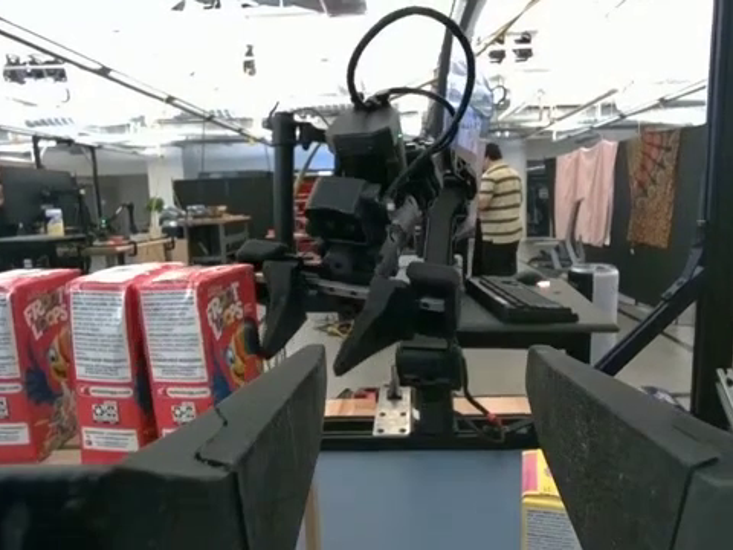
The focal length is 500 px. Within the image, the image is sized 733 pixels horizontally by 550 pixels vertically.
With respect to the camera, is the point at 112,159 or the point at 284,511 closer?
the point at 284,511

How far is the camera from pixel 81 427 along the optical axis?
0.308 metres

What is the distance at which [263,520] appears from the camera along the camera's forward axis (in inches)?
2.73

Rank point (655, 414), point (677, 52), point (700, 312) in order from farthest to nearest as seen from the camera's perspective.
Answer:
point (677, 52) > point (700, 312) > point (655, 414)

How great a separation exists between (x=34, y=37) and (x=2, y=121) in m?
1.910

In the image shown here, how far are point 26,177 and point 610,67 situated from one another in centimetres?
508.4

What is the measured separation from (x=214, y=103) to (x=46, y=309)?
5110mm

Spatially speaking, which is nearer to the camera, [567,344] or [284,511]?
[284,511]

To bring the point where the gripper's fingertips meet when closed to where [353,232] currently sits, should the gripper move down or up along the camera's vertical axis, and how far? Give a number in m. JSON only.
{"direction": "up", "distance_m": 0.052}

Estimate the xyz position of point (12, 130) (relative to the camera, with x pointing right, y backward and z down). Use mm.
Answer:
(-3552, -5063, -1451)

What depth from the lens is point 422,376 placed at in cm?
63.9

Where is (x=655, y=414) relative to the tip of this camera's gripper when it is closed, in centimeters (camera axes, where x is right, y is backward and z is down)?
(2.9, 3.8, 0.0)

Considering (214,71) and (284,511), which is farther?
(214,71)

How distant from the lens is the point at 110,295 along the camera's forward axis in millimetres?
292

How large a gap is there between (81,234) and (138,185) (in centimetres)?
161.5

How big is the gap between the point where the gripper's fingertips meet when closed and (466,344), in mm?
981

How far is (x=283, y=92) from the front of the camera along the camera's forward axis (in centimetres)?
496.8

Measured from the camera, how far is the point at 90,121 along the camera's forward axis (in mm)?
5085

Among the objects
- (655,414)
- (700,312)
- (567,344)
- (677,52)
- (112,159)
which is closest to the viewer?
(655,414)

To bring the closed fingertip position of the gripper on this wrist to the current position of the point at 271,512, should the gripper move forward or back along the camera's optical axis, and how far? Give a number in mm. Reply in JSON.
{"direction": "back", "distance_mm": 37}

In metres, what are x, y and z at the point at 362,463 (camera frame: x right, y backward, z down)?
(-0.004, -0.629, 0.241)

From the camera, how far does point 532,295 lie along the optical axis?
1180 millimetres

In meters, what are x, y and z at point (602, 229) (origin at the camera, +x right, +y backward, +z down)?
(2.325, -4.778, -0.443)

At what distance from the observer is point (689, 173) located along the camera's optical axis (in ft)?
11.537

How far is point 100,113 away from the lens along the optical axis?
16.608 ft

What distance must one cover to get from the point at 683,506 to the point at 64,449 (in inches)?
15.20

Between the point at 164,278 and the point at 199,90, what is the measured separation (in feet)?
16.981
